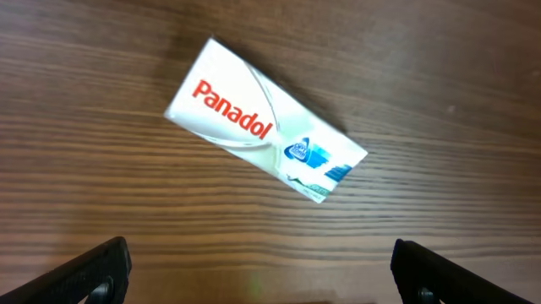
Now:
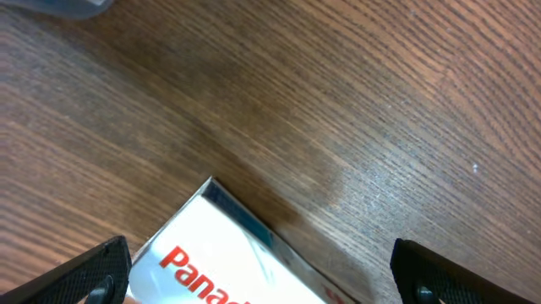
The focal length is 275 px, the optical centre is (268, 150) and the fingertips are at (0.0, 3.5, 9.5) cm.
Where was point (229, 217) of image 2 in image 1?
[234, 54]
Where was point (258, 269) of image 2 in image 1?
[258, 89]
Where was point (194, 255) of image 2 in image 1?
[214, 85]
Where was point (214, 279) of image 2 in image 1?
[230, 100]
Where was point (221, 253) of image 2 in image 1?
[229, 80]
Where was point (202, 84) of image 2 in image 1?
out of view
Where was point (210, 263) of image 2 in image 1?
[225, 88]
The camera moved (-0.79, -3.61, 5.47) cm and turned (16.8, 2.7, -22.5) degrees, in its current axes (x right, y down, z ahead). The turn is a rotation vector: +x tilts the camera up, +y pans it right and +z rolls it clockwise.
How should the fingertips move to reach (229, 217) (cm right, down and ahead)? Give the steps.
In image 1: (234, 54)
Lens distortion: small
Corrected for the turn = (234, 54) rotated by (-16.8, -2.7, 22.5) degrees = (246, 128)
Shift in y = 128 - 217 = -89 px
Pixels from centre = 128 - 150 = -22 px
Depth = (focal length * move down - pixels from centre * move ahead) / shift = (275 * (-3.61) - (-22) * 5.47) / (-89) = (-992.75 - (-120.34)) / (-89) = -872.41 / (-89) = 9.8 cm
Right of the camera = (x - centre x) * depth / focal length = (229 - 268) * 9.8 / 275 = -1.4 cm
Down from the camera = (y - centre y) * depth / focal length = (217 - 150) * 9.8 / 275 = 2.4 cm
Offset = (right, down, depth) - fingertips = (-1.4, 2.4, 9.8) - (0.0, 3.5, 9.5) = (-1.4, -1.1, 0.3) cm
Between the fingers? maybe
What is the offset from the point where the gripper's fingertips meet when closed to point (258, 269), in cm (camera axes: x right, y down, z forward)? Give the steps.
In image 1: (258, 89)
Lens distortion: small
Corrected for the turn = (258, 89) rotated by (-16.8, -2.7, 22.5) degrees = (254, 167)
Shift in y = 167 - 269 = -102 px
Pixels from centre = 167 - 150 = 17 px
Depth = (focal length * move down - pixels from centre * move ahead) / shift = (275 * (-3.61) - 17 * 5.47) / (-102) = (-992.75 - 92.99) / (-102) = -1085.74 / (-102) = 10.6 cm
Right of the camera = (x - centre x) * depth / focal length = (258 - 268) * 10.6 / 275 = -0.4 cm
Down from the camera = (y - centre y) * depth / focal length = (269 - 150) * 10.6 / 275 = 4.6 cm
Offset = (right, down, depth) - fingertips = (-0.4, 4.6, 10.6) - (0.0, 3.5, 9.5) = (-0.4, 1.1, 1.1) cm
Between the fingers? maybe
